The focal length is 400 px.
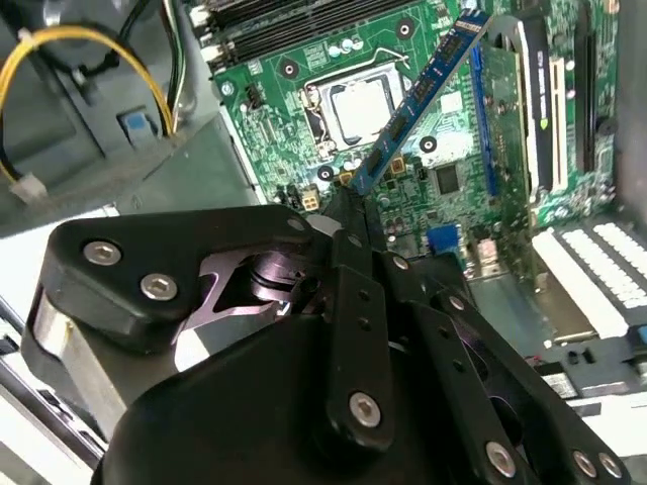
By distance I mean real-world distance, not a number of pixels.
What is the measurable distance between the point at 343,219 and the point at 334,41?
15.4 cm

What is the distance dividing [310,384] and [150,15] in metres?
0.270

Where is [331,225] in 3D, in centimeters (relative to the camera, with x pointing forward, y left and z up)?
(13.9, -0.3, 0.5)

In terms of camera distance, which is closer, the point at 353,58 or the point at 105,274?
the point at 105,274

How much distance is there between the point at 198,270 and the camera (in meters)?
0.085

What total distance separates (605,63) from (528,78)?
9.9 centimetres

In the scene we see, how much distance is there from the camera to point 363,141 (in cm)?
27.3

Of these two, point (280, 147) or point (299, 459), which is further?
point (280, 147)

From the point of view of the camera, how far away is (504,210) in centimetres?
26.6

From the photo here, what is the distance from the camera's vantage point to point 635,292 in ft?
0.742

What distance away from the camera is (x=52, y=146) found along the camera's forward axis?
25.8 cm

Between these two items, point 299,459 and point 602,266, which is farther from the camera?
point 602,266

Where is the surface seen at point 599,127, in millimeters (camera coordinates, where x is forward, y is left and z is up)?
(259, -182, 73)

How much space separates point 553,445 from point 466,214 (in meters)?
0.237

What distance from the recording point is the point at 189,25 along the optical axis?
25.0 centimetres

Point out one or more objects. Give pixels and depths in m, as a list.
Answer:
- processor socket [357, 104]: 0.261 m

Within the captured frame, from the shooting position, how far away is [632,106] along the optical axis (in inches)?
9.50

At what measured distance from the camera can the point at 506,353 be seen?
4.30 inches
